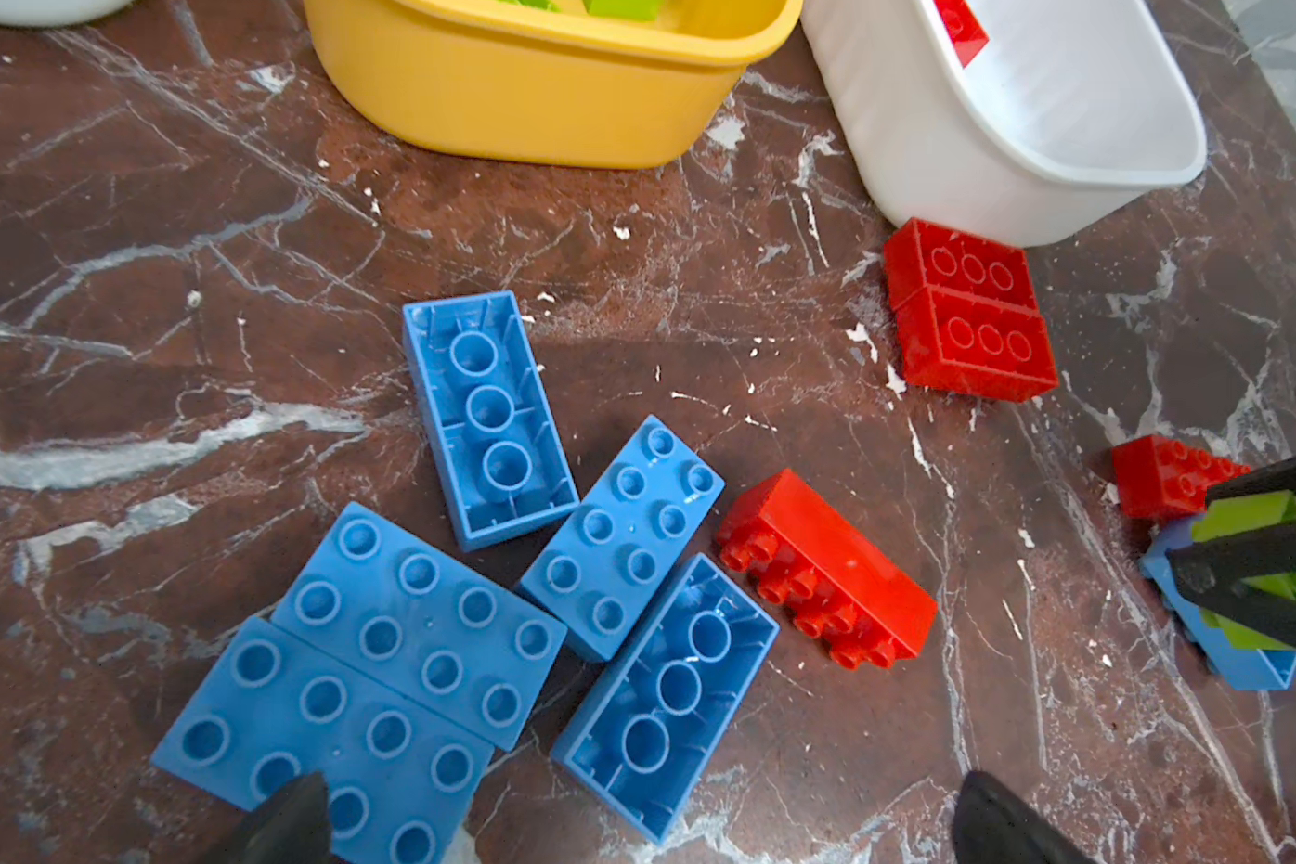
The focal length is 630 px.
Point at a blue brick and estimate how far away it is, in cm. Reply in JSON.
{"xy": [652, 720], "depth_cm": 16.3}
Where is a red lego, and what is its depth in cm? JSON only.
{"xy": [787, 542], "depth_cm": 18.5}
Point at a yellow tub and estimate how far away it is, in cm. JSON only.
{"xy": [485, 78], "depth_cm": 18.1}
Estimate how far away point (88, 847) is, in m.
0.136
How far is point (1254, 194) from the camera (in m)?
0.444
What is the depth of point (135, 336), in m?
0.168
